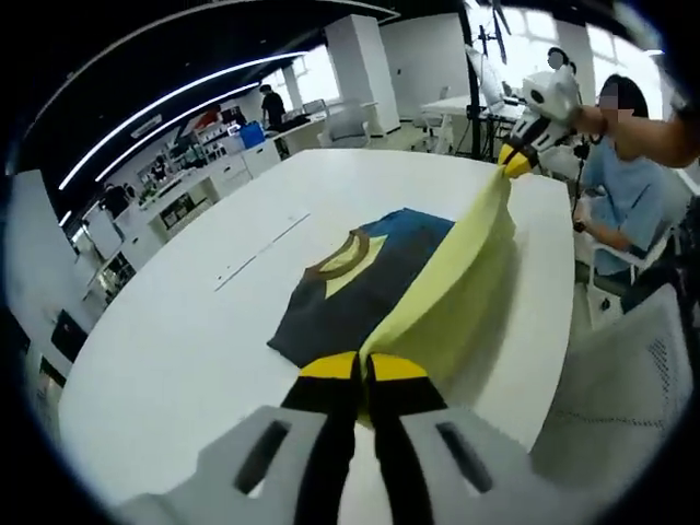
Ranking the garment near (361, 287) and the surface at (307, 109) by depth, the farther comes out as the surface at (307, 109).
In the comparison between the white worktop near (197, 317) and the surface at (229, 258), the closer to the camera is the white worktop near (197, 317).
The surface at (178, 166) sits 391 centimeters from the camera.
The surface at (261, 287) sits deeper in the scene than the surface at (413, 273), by 6 centimeters.
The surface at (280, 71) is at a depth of 467 centimeters.
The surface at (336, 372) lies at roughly 9 centimeters from the camera.
